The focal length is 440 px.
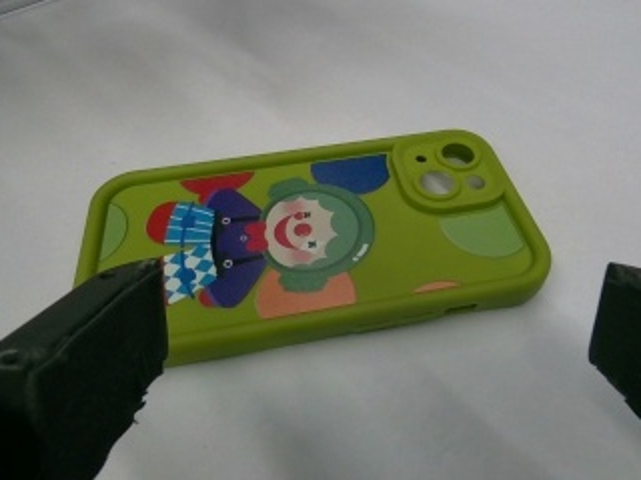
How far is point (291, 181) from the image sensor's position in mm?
162

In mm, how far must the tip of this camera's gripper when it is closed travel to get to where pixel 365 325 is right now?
27

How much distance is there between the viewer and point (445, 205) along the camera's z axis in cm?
14.9

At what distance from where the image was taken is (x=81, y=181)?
18.3 cm

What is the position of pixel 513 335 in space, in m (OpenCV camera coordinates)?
(0.060, 0.030, 0.134)

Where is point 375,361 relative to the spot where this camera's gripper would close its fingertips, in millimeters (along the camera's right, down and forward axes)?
(4, 30, 19)

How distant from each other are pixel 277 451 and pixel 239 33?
22.0 centimetres

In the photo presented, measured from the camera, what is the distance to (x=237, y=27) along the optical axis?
0.826 ft

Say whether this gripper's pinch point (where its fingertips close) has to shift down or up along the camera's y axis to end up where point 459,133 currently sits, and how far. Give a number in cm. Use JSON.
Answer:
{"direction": "up", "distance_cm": 4.9}

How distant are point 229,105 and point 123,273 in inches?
5.77

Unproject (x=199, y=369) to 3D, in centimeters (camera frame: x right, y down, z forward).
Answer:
(-3.6, 3.9, 13.2)

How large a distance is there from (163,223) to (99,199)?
0.027 m

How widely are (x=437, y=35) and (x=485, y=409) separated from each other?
20.2 centimetres

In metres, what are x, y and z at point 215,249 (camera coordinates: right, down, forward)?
(-0.035, 0.003, 0.145)

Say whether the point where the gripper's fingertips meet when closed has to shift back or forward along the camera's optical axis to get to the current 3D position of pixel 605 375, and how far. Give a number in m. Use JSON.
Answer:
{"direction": "back", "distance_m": 0.027}

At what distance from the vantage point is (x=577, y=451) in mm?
114

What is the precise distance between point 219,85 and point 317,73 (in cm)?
5.0

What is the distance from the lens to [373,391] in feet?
0.413

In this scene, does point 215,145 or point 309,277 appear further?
point 215,145

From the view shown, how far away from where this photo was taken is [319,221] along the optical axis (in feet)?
0.493

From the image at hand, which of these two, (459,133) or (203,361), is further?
(459,133)

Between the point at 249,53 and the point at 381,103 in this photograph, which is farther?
the point at 249,53

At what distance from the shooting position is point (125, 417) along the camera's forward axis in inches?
2.84

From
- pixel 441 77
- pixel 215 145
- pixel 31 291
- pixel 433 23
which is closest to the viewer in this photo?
pixel 31 291

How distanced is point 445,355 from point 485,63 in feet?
0.533

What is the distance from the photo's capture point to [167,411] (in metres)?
0.125

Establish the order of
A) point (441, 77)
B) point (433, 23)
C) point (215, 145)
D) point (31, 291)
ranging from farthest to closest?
point (433, 23), point (441, 77), point (215, 145), point (31, 291)
